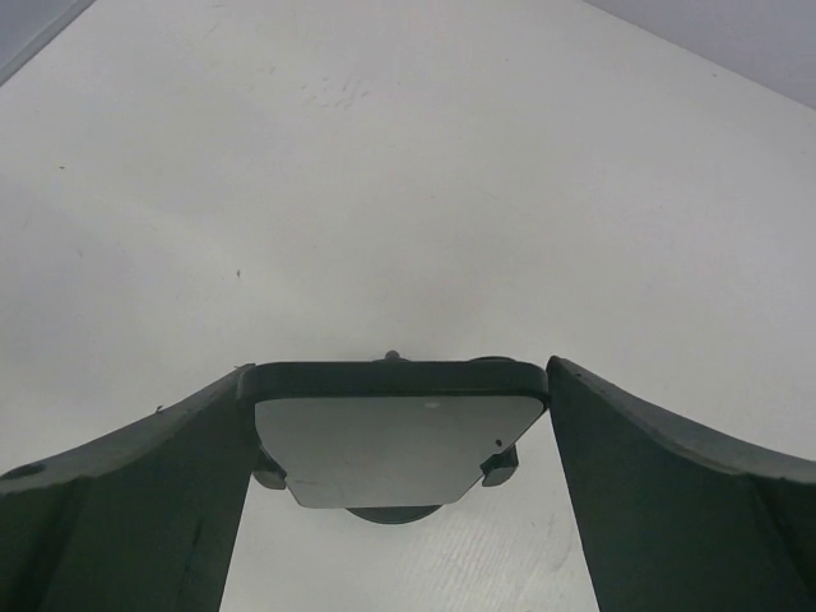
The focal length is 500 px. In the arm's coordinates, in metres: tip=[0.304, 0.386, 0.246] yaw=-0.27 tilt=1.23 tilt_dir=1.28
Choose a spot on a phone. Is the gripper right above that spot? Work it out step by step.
Phone: pixel (395, 441)
Where the gripper would land: (394, 442)
Offset right in the picture: about -0.002 m
Offset up in the picture: about -0.021 m
Picture right, in the arm's axes = (cos(yaw), sin(yaw)) = (cos(-0.27), sin(-0.27)) = (0.964, -0.267)
Picture up, in the arm's axes = (-sin(yaw), cos(yaw)) = (0.267, 0.964)
Move = offset right * picture right + offset up * picture up = -0.002 * (0.964, -0.267) + (-0.021) * (0.267, 0.964) = (-0.008, -0.020) m
Goal = tip + move = (0.304, 0.386) + (-0.008, -0.020) = (0.296, 0.366) m
Distance to move = sqrt((-0.008)^2 + (-0.020)^2) = 0.022 m
Lined up (within 0.02 m)? 0.022 >= 0.02, so no
